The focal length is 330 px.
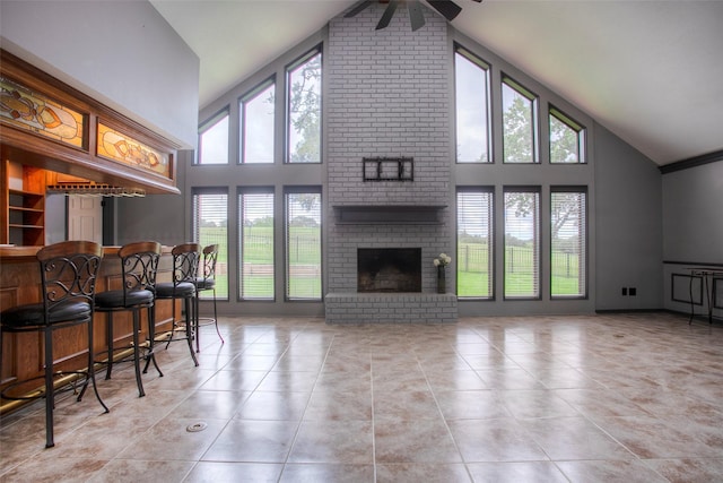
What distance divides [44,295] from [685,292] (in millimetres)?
7620

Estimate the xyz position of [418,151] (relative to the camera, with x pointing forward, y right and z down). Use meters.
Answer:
(5.30, 0.91, -1.44)

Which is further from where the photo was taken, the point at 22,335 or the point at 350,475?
the point at 22,335

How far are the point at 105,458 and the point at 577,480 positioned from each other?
236 centimetres

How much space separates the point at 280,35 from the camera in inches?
195

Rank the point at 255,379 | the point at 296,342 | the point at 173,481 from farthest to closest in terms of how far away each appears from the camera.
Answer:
the point at 296,342 > the point at 255,379 > the point at 173,481

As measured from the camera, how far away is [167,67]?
12.1 ft

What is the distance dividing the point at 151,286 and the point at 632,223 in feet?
22.6

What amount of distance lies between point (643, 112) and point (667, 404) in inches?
168

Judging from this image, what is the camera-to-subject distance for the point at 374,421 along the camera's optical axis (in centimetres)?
210

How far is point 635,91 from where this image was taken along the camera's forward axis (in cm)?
452

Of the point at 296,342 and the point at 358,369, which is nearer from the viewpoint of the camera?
the point at 358,369

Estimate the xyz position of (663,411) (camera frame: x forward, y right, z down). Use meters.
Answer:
(2.23, 2.02, 1.13)

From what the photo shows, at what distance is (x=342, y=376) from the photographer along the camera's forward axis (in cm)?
284

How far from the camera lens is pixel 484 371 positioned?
2938 millimetres

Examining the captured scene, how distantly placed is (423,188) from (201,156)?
12.0 feet

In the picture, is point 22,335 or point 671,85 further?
point 671,85

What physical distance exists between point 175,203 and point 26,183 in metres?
1.77

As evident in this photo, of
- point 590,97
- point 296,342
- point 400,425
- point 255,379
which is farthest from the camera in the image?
point 590,97

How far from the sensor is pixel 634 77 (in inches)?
171

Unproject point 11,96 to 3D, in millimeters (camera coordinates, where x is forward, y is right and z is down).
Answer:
(2314, -2426, -1003)

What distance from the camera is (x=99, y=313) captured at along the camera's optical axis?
2.94 meters

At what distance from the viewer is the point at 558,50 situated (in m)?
4.62
